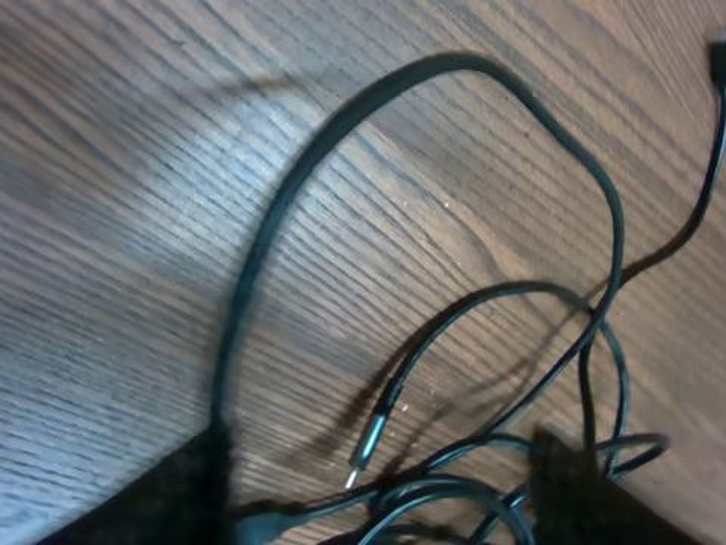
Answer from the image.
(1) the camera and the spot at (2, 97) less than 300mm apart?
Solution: Yes.
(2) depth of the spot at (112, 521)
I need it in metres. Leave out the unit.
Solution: 0.059
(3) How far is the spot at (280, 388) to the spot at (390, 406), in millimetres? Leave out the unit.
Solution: 49
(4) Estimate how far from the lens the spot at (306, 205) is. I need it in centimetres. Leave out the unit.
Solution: 17.5
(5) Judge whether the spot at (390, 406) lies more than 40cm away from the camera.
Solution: No.
